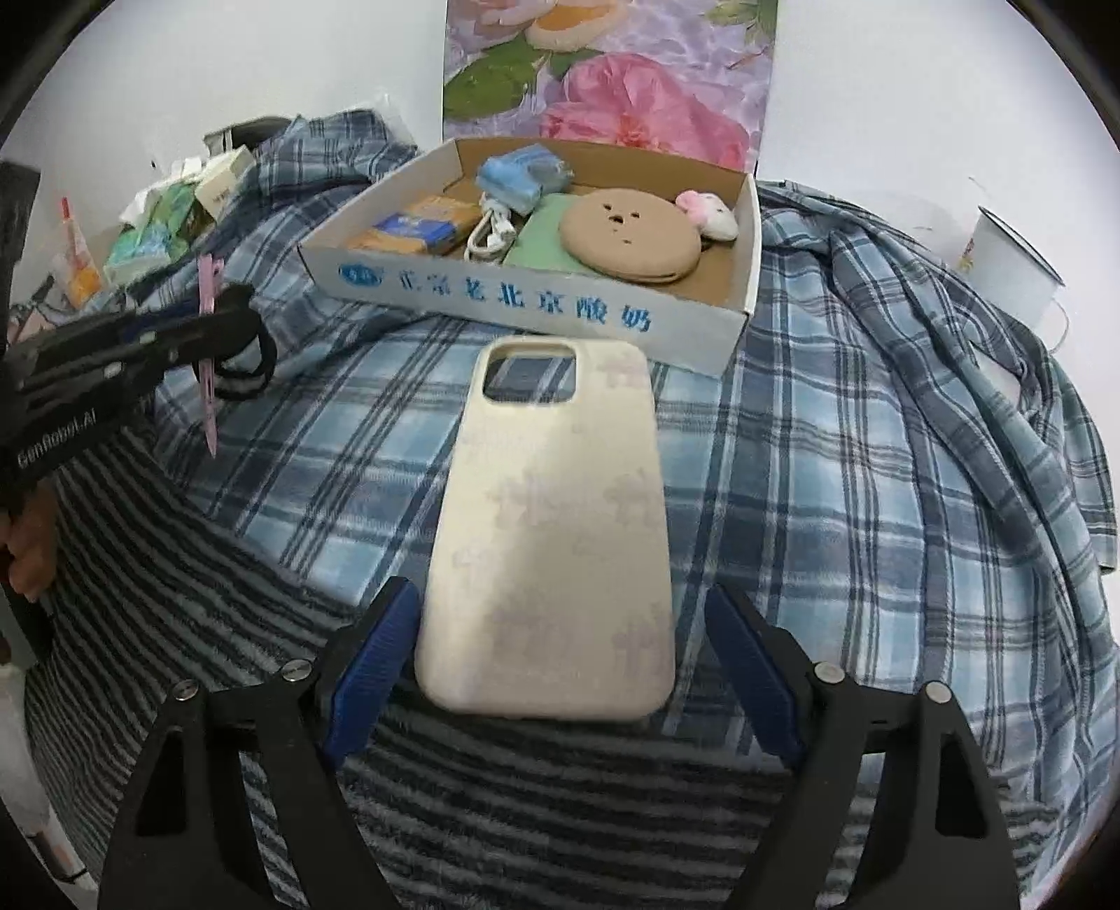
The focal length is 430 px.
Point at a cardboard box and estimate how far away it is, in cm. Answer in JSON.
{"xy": [533, 309], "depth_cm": 18.3}
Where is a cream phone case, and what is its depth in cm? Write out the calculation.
Position in the image: (554, 519)
Edge pixels: (438, 524), (667, 532)
Span in the image = sqrt((667 - 438)**2 + (532 - 524)**2) = 229 px
True span ~ 6.9 cm
Depth = focal length * true span / span in the image = 430 * 6.9 / 229 = 13.0 cm
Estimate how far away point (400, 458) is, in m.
0.164
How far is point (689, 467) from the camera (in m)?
0.157
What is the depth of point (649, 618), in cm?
10.8
